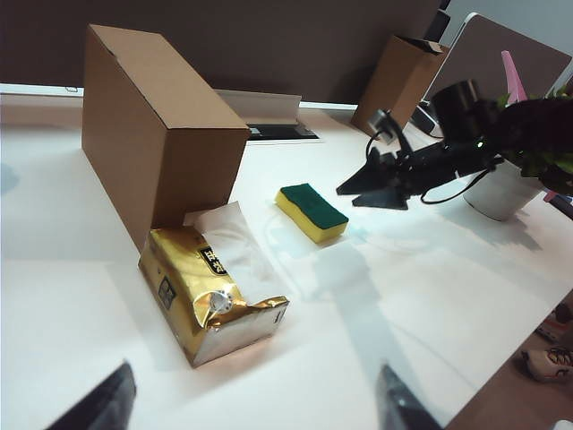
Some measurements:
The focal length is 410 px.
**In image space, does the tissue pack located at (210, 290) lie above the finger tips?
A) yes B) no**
A) yes

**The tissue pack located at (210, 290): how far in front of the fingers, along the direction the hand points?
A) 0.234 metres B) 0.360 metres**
A) 0.234 metres

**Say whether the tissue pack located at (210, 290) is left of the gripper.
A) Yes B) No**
A) Yes

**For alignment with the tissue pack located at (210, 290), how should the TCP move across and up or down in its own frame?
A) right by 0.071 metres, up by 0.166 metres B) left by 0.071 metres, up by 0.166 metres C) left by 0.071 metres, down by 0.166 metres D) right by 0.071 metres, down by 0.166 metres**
C) left by 0.071 metres, down by 0.166 metres

